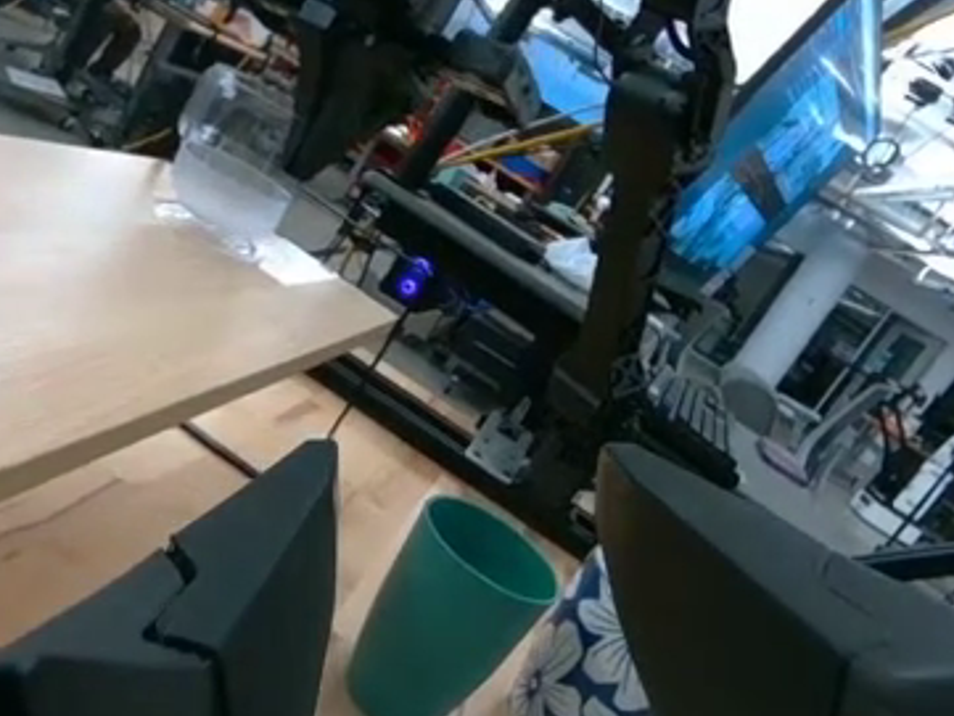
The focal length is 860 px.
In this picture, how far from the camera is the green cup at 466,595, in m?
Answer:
Around 0.402 m
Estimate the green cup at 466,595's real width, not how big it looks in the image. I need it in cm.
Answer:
Around 6.7 cm
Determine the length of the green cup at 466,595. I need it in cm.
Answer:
Around 12.0 cm
